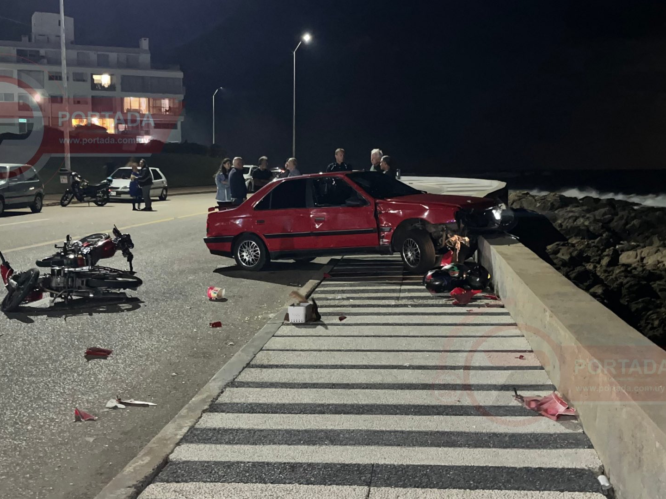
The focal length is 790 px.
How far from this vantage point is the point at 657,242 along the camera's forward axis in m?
20.8

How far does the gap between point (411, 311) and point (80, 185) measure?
2581 centimetres

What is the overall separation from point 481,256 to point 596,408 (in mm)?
7140

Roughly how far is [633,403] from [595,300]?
286cm

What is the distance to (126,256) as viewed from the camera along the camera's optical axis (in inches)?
428

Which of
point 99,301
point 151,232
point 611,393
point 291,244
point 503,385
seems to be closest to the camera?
point 611,393

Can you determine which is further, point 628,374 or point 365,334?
point 365,334

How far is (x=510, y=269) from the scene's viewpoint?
27.7 ft

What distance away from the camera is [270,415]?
5201 mm

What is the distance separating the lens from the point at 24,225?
66.3ft

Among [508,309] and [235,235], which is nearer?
[508,309]

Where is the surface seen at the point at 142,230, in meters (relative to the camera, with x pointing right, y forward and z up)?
(-4.75, 19.52, 0.48)

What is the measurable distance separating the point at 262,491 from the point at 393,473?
708mm

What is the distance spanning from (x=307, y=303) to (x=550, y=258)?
9012 mm

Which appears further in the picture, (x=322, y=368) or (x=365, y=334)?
(x=365, y=334)

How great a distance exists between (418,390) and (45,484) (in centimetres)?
264

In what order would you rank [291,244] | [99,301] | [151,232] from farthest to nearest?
[151,232], [291,244], [99,301]

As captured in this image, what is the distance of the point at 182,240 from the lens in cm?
1725

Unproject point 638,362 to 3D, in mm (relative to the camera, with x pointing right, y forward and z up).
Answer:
(1826, 4774, -673)

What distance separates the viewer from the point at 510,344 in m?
7.08

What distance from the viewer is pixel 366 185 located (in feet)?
41.9

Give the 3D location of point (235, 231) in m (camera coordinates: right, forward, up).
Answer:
(-1.61, 13.03, 0.29)

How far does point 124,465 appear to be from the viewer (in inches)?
178
